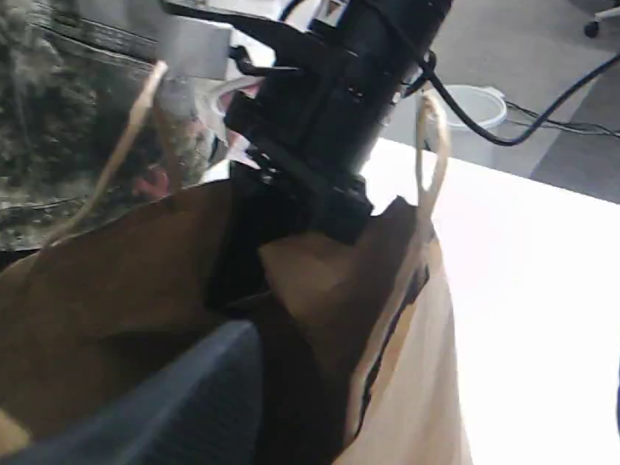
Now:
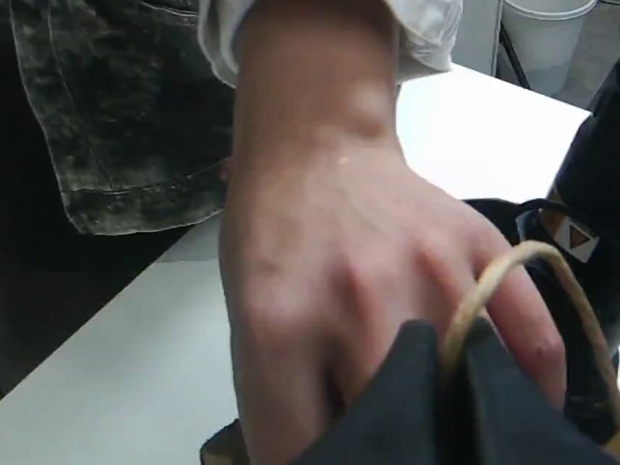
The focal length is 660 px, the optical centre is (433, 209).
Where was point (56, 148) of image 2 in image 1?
out of view
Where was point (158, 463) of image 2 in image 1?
hidden
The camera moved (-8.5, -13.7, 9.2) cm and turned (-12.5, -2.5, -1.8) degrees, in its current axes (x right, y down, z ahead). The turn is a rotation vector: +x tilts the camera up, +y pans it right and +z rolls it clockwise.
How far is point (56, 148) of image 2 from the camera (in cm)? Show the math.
Match in image 1: out of view, so can't triangulate
Depth ~ 51.5 cm
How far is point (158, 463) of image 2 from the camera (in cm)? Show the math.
Match in image 1: hidden, so can't triangulate
Depth ~ 45.2 cm
